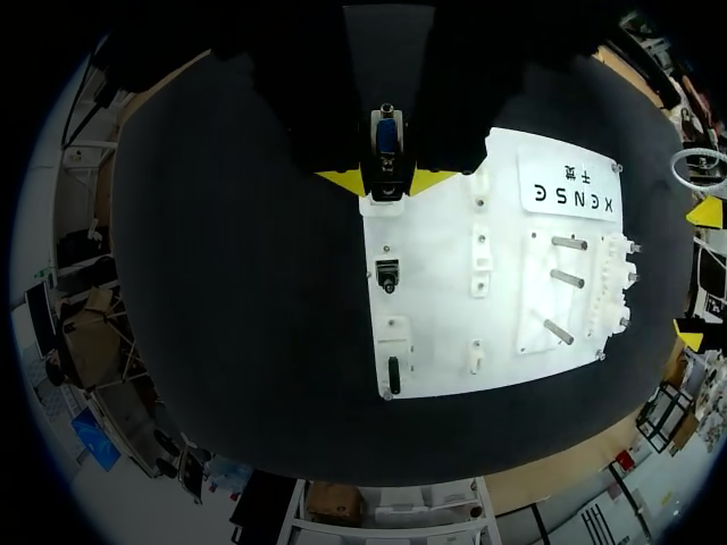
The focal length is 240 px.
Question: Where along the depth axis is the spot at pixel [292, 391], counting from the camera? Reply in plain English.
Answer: Close to 9 in.

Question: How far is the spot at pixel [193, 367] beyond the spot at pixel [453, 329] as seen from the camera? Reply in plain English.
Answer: Around 2 in deeper.

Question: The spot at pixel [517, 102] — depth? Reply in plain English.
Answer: It's roughly 6 in from the lens.

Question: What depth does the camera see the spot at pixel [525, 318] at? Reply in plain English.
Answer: Somewhere near 8 in.

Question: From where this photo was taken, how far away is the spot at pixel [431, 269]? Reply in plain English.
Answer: 8 in, roughly.

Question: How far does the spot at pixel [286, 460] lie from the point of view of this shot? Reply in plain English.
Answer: It's about 11 in away.

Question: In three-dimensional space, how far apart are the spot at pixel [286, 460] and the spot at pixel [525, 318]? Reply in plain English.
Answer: Best guess: 15 in.

